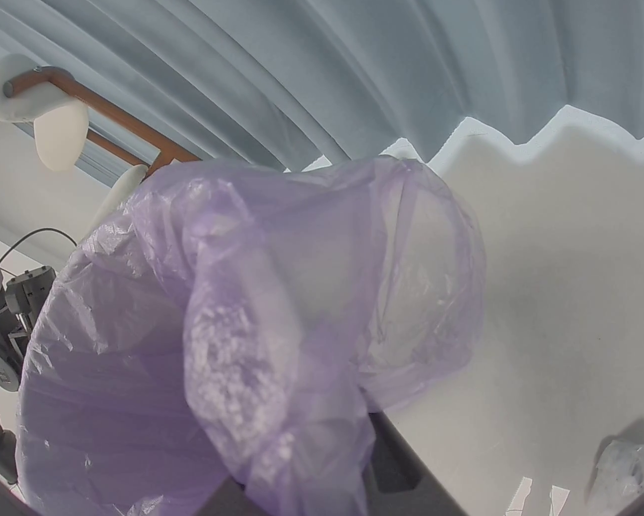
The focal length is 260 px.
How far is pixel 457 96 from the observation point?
420 mm

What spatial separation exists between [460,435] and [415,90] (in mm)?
536

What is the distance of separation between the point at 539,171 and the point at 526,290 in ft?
0.68

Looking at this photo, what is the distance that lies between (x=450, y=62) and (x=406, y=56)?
0.302 feet

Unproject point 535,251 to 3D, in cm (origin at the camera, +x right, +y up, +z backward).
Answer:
(30.6, 1.0, -30.2)

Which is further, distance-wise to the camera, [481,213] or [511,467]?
[481,213]

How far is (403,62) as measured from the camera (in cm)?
35.0

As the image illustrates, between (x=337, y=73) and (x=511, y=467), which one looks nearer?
(x=511, y=467)

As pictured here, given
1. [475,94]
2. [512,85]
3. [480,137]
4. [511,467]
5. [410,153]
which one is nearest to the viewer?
[511,467]

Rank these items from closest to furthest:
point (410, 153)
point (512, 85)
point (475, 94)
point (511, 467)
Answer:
point (511, 467)
point (512, 85)
point (475, 94)
point (410, 153)

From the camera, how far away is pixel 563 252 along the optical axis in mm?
272

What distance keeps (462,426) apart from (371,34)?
566 mm

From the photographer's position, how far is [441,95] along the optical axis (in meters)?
0.41

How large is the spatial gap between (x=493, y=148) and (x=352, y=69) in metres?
0.32

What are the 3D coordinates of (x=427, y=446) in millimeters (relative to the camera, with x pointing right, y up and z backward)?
(144, -259, -288)

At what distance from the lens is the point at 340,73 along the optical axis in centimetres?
44.9

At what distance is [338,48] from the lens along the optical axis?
1.359 feet

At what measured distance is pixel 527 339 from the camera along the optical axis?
10.54 inches

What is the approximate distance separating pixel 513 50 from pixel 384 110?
0.30 metres

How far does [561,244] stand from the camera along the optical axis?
0.28m

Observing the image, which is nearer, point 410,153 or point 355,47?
point 355,47

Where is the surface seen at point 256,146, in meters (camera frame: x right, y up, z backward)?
(-0.209, 0.355, -0.778)

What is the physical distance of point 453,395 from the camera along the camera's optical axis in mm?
301
